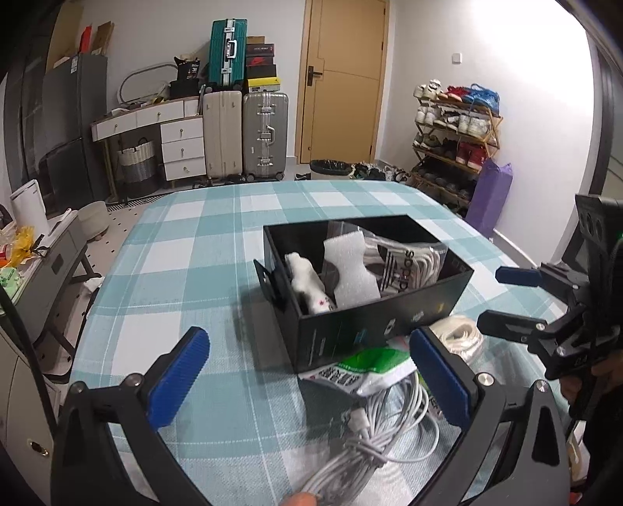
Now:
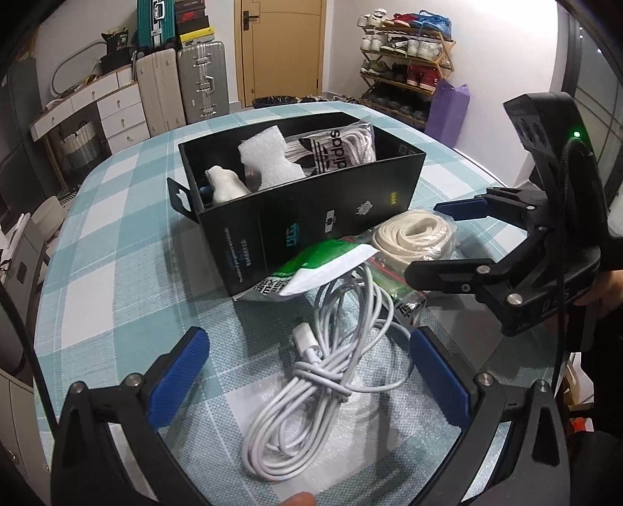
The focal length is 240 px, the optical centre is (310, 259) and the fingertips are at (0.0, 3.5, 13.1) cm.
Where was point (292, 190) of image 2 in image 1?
[370, 307]
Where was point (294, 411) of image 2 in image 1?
[343, 472]
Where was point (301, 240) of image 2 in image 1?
[365, 339]
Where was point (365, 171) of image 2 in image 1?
[426, 292]
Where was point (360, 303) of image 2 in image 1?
[405, 398]
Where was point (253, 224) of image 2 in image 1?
[335, 328]
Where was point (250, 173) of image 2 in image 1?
[329, 271]
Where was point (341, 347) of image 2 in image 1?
[385, 428]
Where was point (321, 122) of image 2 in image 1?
[393, 225]
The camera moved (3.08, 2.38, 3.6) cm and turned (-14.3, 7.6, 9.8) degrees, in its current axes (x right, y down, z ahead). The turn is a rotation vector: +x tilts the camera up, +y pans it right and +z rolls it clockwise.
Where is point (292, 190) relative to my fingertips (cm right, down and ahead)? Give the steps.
Match in image 1: (370, 307)
Lens distortion: too large to triangulate
Estimated depth ≈ 12.4 cm
Right of the camera = (x - centre x) * depth / focal length = (292 - 310) * 12.4 / 240 = -0.9 cm
Down from the camera = (y - centre y) * depth / focal length = (190 - 259) * 12.4 / 240 = -3.6 cm
From the fingertips = (right, down, depth) - fingertips = (-0.9, -3.6, 12.4) - (0.0, 3.5, 13.1) = (-0.9, -7.1, -0.7) cm
Between the fingers? no
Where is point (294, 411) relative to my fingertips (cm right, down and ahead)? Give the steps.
Match in image 1: (343, 472)
Lens distortion: too large to triangulate
Estimated depth ≈ 11.2 cm
Right of the camera ≈ -0.9 cm
Down from the camera ≈ 8.4 cm
From the fingertips = (right, down, depth) - fingertips = (-0.9, 8.4, 11.2) - (0.0, 3.5, 13.1) = (-0.9, 4.9, -1.9) cm
Between the fingers? no
